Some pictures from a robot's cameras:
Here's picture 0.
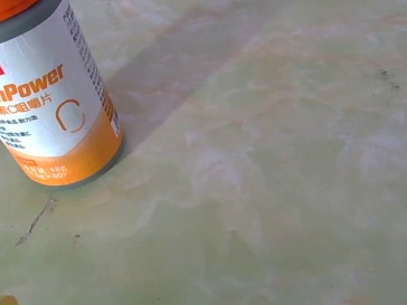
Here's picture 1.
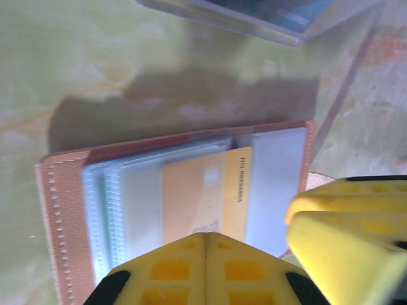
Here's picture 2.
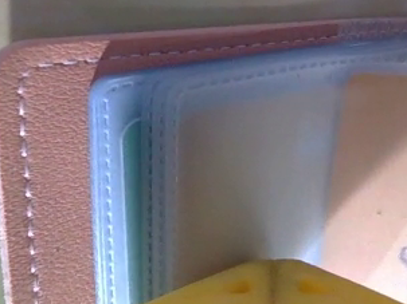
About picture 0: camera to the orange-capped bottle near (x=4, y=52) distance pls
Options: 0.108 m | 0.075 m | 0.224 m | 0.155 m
0.155 m

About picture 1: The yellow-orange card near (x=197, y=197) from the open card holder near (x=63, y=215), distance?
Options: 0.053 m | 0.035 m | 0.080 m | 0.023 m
0.053 m

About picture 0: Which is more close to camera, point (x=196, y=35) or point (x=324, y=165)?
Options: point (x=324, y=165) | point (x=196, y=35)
point (x=324, y=165)

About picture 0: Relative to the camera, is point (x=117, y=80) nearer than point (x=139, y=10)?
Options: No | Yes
Yes

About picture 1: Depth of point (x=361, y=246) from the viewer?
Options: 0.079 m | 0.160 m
0.079 m

